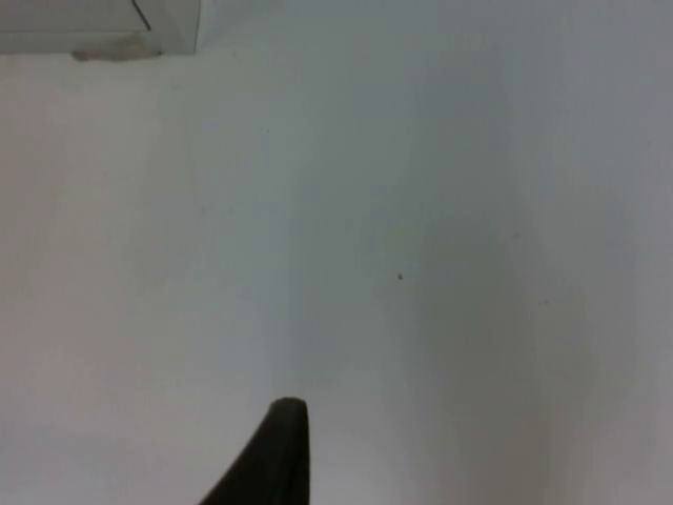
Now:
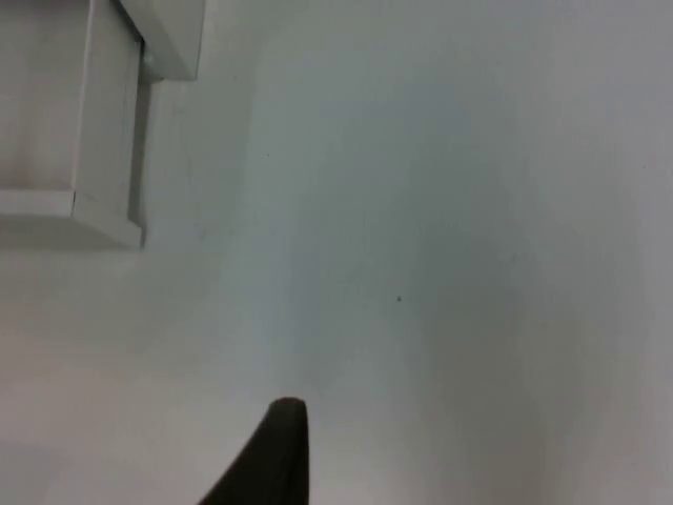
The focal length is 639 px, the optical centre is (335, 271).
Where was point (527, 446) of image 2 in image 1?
[527, 423]
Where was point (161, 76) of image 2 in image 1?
[158, 50]
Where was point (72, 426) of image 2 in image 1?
[72, 403]
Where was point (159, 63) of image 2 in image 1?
[156, 37]
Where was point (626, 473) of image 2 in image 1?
[626, 450]
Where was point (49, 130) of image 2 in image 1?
[46, 106]
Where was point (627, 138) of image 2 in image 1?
[631, 113]
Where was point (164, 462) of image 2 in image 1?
[165, 438]
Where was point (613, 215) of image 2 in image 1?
[617, 191]
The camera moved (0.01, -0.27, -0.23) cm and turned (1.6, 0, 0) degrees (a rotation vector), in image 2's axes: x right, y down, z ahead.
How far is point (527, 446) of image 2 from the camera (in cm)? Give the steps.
Same point in image 1: (527, 423)
Lens distortion: small
Corrected for the turn = (527, 423) rotated by (-1.6, 0, 0) degrees = (528, 442)
Shift in y = 442 - 446 = -4 px, too small to triangulate
Depth by eye ~ 31.3 cm
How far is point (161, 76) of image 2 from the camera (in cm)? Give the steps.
Same point in image 1: (158, 50)
Lens distortion: small
Corrected for the turn = (158, 50) rotated by (-1.6, 0, 0) degrees = (160, 70)
Shift in y = 70 - 76 = -6 px, too small to triangulate
Depth by eye ~ 37.1 cm
